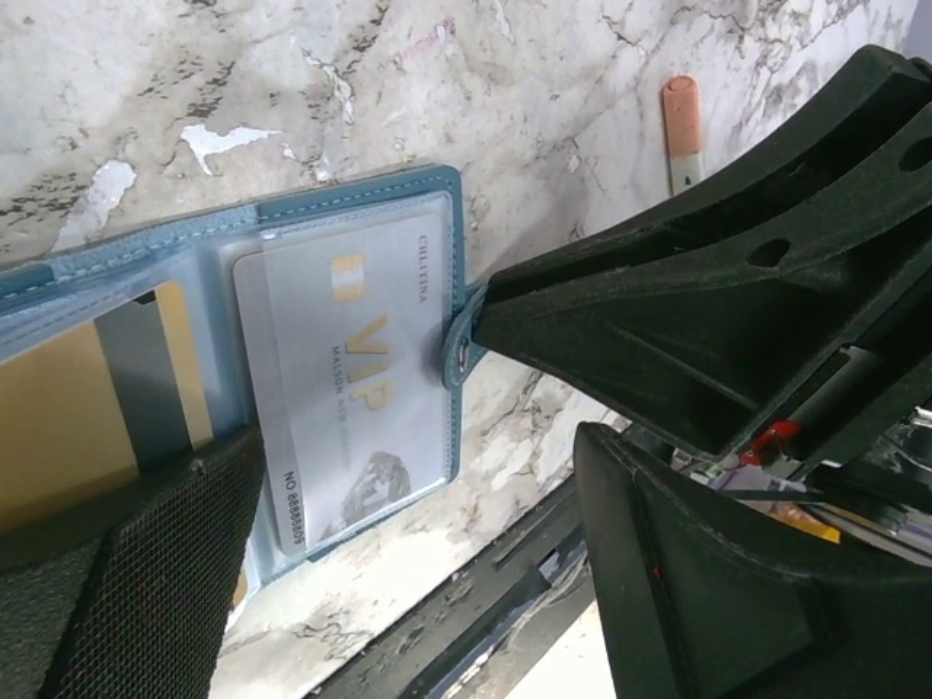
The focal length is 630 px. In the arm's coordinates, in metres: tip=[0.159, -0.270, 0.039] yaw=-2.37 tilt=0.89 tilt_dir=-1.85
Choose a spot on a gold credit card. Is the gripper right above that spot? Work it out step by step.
Gold credit card: at (41, 433)
Where the gripper would land: (353, 401)
Offset right in the picture ~ -0.068 m
Offset up in the picture ~ 0.026 m, after correcting for the viewing angle (in raw pixels, the point is below the landing spot)
Picture right, in the arm's axes = (cos(yaw), sin(yaw)) = (cos(-2.37), sin(-2.37)) = (-0.717, -0.697)
Picture up, in the arm's axes = (-sin(yaw), cos(yaw)) = (0.697, -0.717)
Move = offset right * picture right + offset up * picture up = -0.068 * (-0.717, -0.697) + 0.026 * (0.697, -0.717) = (0.067, 0.029) m
Goal = tip + move = (0.159, -0.270) + (0.067, 0.029) = (0.226, -0.241) m
Length of the move = sqrt(0.067**2 + 0.029**2) = 0.073 m
Lined up (within 0.02 m)? 0.073 >= 0.02, so no
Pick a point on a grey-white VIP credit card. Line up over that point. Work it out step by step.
Grey-white VIP credit card: at (345, 290)
Where the gripper would land: (353, 401)
Offset right in the picture ~ 0.000 m
Offset up in the picture ~ 0.030 m
Picture right, in the arm's axes = (cos(yaw), sin(yaw)) = (cos(-2.37), sin(-2.37)) = (-0.717, -0.697)
Picture up, in the arm's axes = (-sin(yaw), cos(yaw)) = (0.697, -0.717)
Move = offset right * picture right + offset up * picture up = 0.000 * (-0.717, -0.697) + 0.030 * (0.697, -0.717) = (0.021, -0.022) m
Goal = tip + move = (0.159, -0.270) + (0.021, -0.022) = (0.180, -0.292) m
Length of the move = sqrt(0.021**2 + (-0.022)**2) = 0.030 m
Lined up before the move (within 0.02 m)? 0.030 >= 0.02, so no
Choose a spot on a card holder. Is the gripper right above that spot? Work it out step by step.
Card holder: at (76, 356)
Where the gripper would land: (353, 401)
Offset right in the picture ~ -0.059 m
Offset up in the picture ~ 0.037 m
Picture right, in the arm's axes = (cos(yaw), sin(yaw)) = (cos(-2.37), sin(-2.37)) = (-0.717, -0.697)
Picture up, in the arm's axes = (-sin(yaw), cos(yaw)) = (0.697, -0.717)
Move = offset right * picture right + offset up * picture up = -0.059 * (-0.717, -0.697) + 0.037 * (0.697, -0.717) = (0.068, 0.015) m
Goal = tip + move = (0.159, -0.270) + (0.068, 0.015) = (0.227, -0.255) m
Length of the move = sqrt(0.068**2 + 0.015**2) = 0.070 m
Lined up (within 0.02 m)? 0.070 >= 0.02, so no
